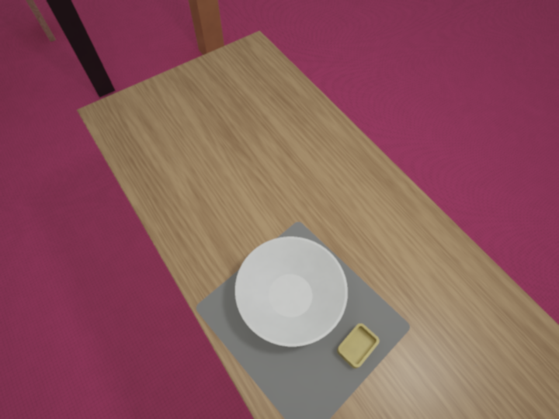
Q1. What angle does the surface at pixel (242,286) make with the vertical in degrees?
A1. 50

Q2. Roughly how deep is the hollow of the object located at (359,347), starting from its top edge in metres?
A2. 0.018

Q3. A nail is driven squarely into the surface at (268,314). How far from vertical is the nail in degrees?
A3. 39

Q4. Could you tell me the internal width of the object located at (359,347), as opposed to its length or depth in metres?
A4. 0.043

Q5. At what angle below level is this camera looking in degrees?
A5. 61

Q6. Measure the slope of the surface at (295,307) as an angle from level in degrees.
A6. 0

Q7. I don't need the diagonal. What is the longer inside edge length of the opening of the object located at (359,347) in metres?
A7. 0.066

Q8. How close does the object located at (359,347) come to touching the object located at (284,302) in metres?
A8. 0.047

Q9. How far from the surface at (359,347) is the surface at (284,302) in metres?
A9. 0.176

